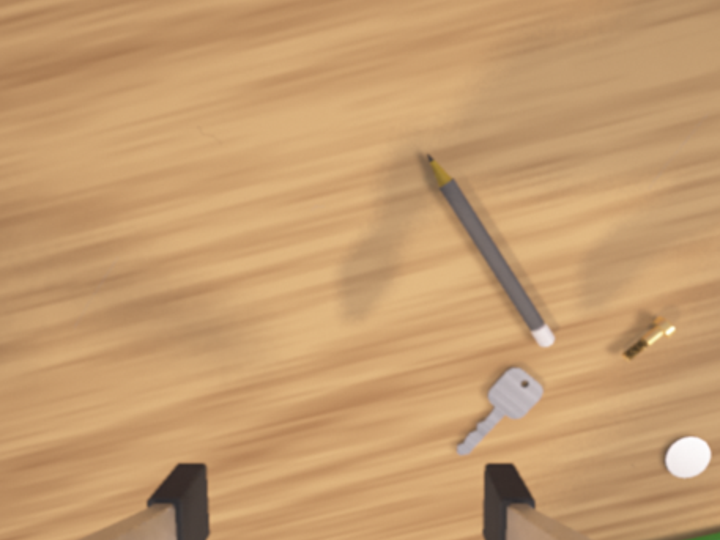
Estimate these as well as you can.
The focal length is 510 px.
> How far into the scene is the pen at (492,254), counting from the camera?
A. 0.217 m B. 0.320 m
A
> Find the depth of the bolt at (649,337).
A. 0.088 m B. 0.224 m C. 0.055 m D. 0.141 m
B
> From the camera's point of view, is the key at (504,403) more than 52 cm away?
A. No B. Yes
A
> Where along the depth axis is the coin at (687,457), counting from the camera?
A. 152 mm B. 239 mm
B
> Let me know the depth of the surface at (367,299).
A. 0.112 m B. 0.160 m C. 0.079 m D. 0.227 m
D
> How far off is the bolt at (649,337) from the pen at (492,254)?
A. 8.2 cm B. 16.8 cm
A
